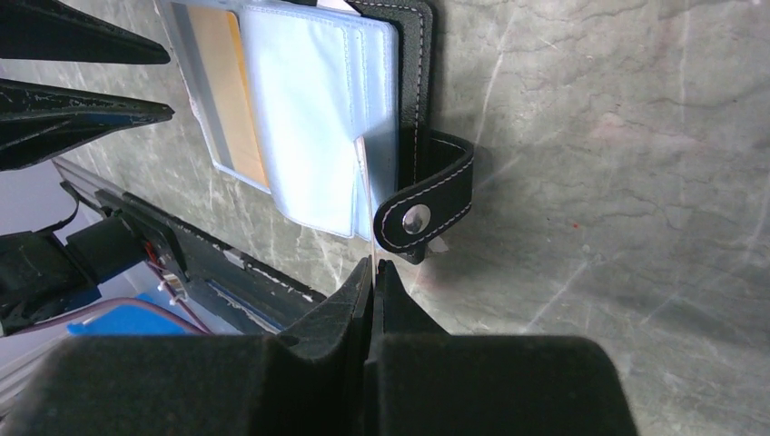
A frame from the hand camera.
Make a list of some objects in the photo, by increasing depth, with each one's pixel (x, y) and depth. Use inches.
black leather strap: [448, 192], 5.0 in
light blue wallet: [320, 80], 5.7 in

